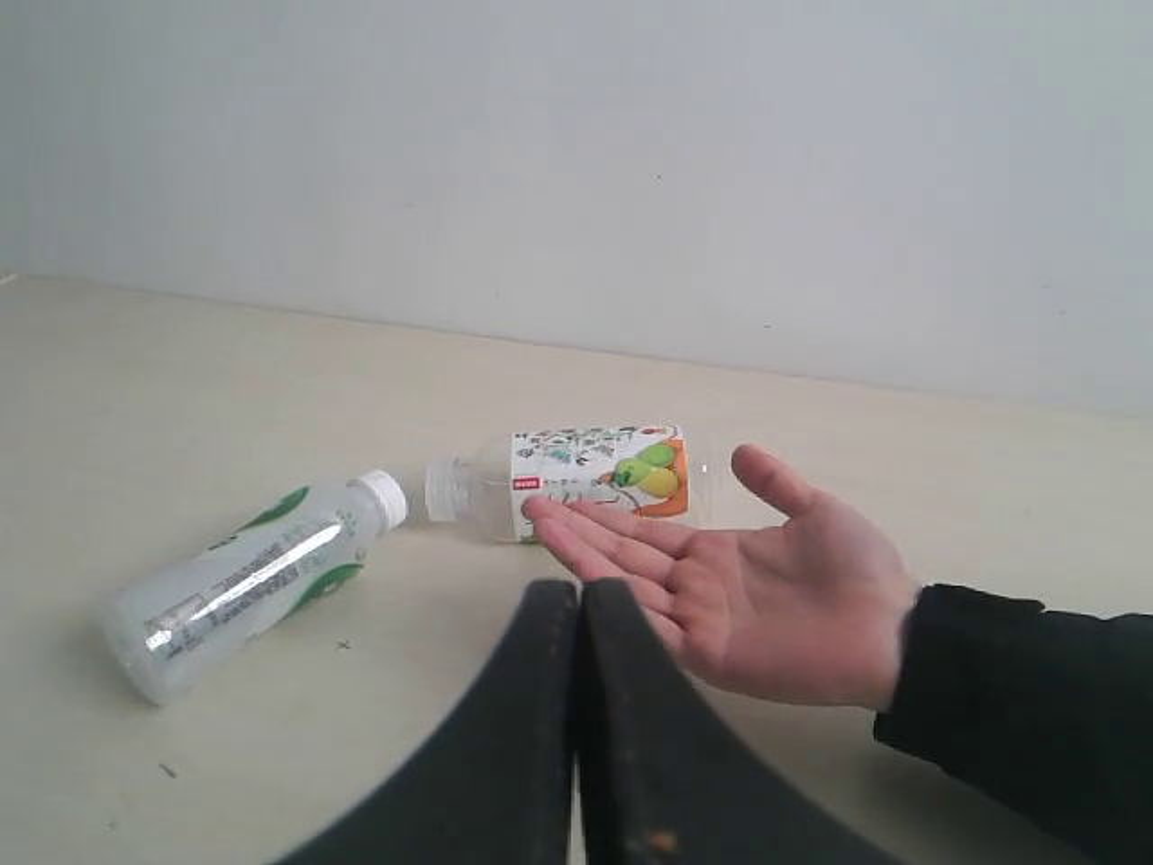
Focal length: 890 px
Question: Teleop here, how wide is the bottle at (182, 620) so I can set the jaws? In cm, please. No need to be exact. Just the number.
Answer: 6

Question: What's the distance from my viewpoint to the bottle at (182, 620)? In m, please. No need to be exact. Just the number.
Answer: 0.46

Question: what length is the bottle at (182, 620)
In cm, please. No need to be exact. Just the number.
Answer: 18

